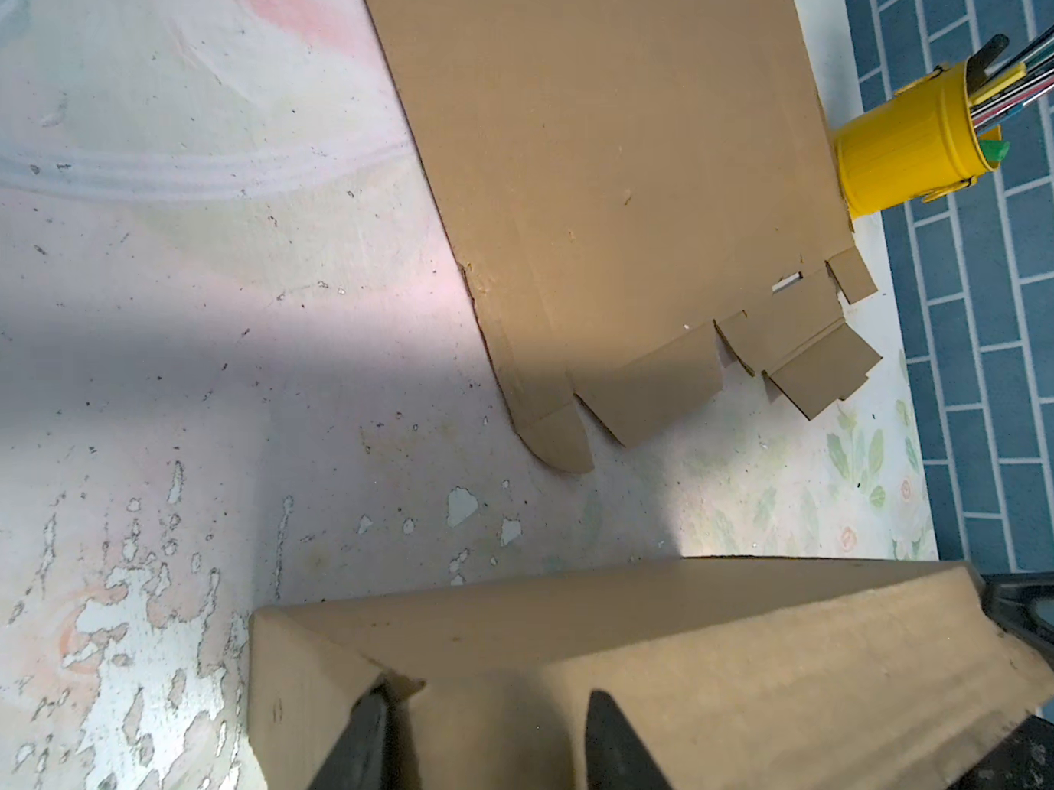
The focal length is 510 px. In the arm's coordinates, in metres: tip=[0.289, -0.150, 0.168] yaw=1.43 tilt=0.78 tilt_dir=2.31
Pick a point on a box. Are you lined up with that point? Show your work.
Box: at (816, 687)
Going straight down, the gripper lands at: (476, 717)
Offset right in the picture ≈ 0.103 m
Offset up in the picture ≈ -0.013 m (measured in the arm's xy plane; from this camera angle, the point appears above the landing spot)
Picture right, in the arm's axes = (cos(yaw), sin(yaw)) = (cos(1.43), sin(1.43)) = (0.140, 0.990)
Picture up, in the arm's axes = (-sin(yaw), cos(yaw)) = (-0.990, 0.140)
Move = offset right * picture right + offset up * picture up = 0.103 * (0.140, 0.990) + (-0.013) * (-0.990, 0.140) = (0.027, 0.100) m
Goal = tip + move = (0.289, -0.150) + (0.027, 0.100) = (0.316, -0.050) m
Length of the move = sqrt(0.027^2 + 0.100^2) = 0.104 m
Lined up (within 0.02 m)? 0.104 >= 0.02, so no
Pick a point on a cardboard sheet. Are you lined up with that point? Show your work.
Cardboard sheet: at (602, 69)
Going straight down, the gripper lands at: (476, 717)
Offset right in the picture ≈ 0.206 m
Offset up in the picture ≈ 0.314 m
Picture right, in the arm's axes = (cos(yaw), sin(yaw)) = (cos(1.43), sin(1.43)) = (0.140, 0.990)
Picture up, in the arm's axes = (-sin(yaw), cos(yaw)) = (-0.990, 0.140)
Move = offset right * picture right + offset up * picture up = 0.206 * (0.140, 0.990) + 0.314 * (-0.990, 0.140) = (-0.282, 0.248) m
Goal = tip + move = (0.289, -0.150) + (-0.282, 0.248) = (0.007, 0.098) m
Length of the move = sqrt((-0.282)^2 + 0.248^2) = 0.376 m
Lined up (within 0.02 m)? 0.376 >= 0.02, so no
